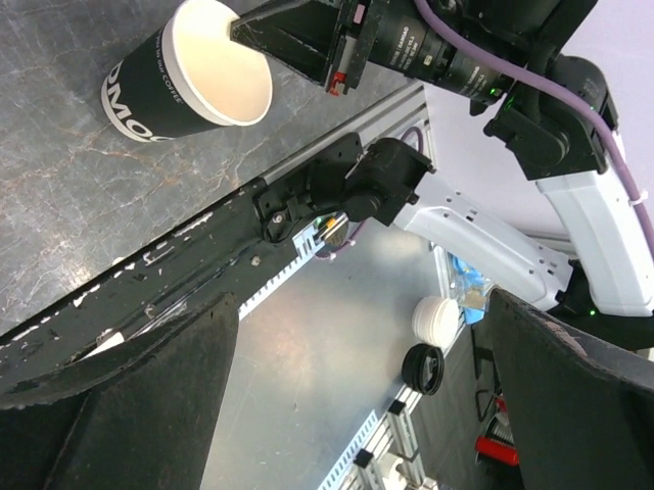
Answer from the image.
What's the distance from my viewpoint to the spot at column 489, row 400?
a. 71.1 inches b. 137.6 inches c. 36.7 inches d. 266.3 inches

b

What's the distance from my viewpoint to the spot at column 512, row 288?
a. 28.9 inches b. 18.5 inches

b

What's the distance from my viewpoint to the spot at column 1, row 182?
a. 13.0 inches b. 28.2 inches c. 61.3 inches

a

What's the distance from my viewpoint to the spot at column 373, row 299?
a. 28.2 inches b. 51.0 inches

a

